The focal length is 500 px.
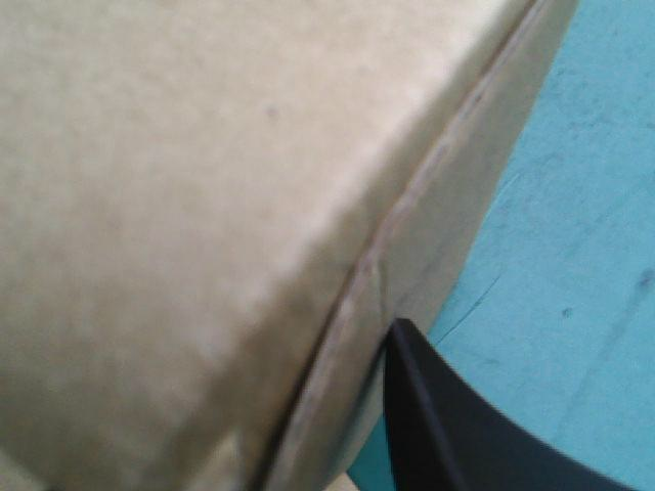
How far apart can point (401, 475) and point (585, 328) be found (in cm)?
15.8

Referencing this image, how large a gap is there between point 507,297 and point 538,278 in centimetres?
1.7

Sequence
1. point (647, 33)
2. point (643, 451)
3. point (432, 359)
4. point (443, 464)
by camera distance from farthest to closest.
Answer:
point (647, 33) → point (643, 451) → point (432, 359) → point (443, 464)

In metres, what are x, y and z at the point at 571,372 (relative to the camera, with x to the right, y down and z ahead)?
(0.104, 0.064, 0.217)

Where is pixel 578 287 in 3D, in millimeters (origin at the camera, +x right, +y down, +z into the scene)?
(113, 30, 228)

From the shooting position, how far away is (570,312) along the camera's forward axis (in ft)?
0.739

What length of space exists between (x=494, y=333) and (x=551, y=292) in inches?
1.27

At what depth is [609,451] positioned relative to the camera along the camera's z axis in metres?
0.205

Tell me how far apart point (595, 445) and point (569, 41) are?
19.9 centimetres

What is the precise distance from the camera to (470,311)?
0.755 feet

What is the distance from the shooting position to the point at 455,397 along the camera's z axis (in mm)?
84

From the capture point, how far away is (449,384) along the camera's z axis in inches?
3.46

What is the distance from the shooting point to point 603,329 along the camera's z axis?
8.71 inches

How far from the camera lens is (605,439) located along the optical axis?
0.679 ft

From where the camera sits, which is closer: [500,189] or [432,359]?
[432,359]

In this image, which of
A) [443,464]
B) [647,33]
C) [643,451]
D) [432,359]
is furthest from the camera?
[647,33]

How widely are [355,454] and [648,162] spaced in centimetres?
19.2

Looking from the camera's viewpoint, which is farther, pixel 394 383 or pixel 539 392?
pixel 539 392

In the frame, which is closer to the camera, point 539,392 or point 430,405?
point 430,405

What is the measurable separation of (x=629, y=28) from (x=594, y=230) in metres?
0.117

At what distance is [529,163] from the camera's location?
25.1 centimetres

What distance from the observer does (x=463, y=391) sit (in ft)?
0.281

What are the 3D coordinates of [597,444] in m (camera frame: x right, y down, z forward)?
(0.110, 0.090, 0.207)
